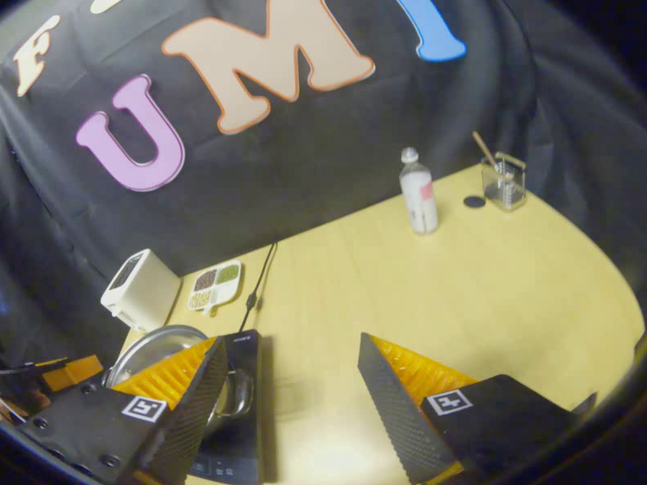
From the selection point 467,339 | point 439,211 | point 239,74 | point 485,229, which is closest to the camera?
point 467,339

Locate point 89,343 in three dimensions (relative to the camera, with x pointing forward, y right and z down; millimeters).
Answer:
(546, -768, 409)

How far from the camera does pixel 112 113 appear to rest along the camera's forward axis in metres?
0.36

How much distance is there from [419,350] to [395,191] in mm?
464

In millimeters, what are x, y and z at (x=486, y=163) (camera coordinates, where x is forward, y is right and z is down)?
(497, 389, -200)

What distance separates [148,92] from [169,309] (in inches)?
25.24

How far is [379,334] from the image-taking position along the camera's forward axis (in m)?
0.39

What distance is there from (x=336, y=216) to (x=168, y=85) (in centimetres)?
53.4

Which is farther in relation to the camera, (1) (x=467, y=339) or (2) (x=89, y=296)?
(2) (x=89, y=296)

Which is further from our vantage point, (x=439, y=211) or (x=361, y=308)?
(x=439, y=211)

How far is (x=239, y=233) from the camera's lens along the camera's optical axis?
656 mm

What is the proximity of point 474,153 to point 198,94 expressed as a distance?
712 millimetres

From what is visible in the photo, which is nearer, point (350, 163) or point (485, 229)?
point (485, 229)

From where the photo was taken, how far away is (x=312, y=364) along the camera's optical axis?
1.256 feet

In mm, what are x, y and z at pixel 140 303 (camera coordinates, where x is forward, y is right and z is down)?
(535, -467, 188)

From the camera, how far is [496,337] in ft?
0.98

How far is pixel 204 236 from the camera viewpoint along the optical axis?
0.64 meters

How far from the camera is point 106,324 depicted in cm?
64.9

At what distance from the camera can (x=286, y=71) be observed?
40.2 centimetres

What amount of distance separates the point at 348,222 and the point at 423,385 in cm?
59.1

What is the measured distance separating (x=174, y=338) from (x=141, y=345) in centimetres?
7.4

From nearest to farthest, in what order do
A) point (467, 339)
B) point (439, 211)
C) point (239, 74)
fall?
point (467, 339)
point (239, 74)
point (439, 211)

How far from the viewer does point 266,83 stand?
16.08 inches
